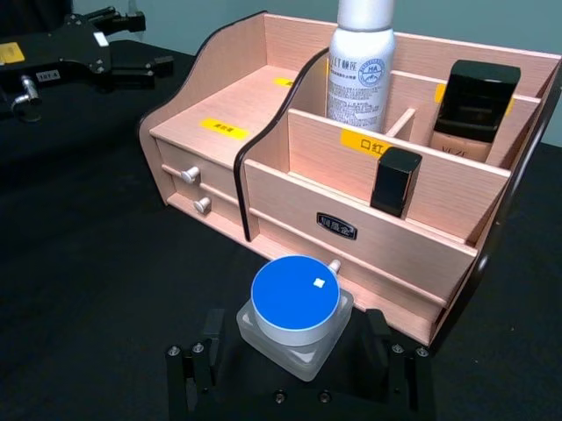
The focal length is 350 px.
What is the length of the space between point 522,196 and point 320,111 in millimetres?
213

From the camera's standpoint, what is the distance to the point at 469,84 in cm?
20.5

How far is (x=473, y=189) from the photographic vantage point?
0.708 ft

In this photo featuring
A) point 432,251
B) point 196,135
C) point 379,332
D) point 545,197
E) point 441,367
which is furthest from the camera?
point 545,197

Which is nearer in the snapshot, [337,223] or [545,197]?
[337,223]

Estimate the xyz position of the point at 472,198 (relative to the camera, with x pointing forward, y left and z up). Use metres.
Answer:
(0.219, -0.124, 0.008)

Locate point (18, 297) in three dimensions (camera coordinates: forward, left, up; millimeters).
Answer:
(281, 213, -71)

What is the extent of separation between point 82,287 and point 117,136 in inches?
9.68

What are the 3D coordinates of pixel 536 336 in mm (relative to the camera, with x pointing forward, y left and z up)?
(234, -176, -86)

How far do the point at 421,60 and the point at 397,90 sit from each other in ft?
0.174

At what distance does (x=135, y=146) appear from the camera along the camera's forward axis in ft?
1.442

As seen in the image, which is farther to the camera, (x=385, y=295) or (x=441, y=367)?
(x=385, y=295)

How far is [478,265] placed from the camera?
0.554 ft

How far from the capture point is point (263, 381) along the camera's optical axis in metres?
0.223

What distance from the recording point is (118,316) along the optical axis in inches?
10.36

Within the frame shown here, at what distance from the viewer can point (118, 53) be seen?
2.332ft

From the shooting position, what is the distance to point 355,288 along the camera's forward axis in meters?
0.262

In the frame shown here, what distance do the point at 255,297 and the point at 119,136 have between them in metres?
0.355

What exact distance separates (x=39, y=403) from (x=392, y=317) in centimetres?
24.1

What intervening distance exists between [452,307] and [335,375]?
89 millimetres

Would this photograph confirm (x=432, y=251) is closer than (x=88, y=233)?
Yes

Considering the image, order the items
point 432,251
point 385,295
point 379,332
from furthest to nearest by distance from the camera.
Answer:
point 385,295, point 432,251, point 379,332

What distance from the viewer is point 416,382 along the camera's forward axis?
4.85 inches
